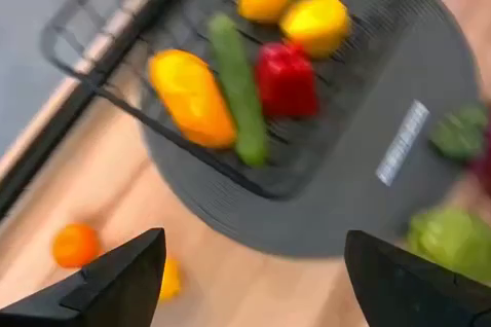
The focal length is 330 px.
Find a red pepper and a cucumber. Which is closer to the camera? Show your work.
Red pepper: at (284, 67), depth ~ 29.5 cm
Cucumber: at (235, 71), depth ~ 32.9 cm
Compare the depths: 29.5 < 32.9
Closer: red pepper
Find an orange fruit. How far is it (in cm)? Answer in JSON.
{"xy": [76, 245], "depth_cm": 31.2}
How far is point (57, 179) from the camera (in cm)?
35.2
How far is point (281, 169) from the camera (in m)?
0.346
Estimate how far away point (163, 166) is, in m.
0.351
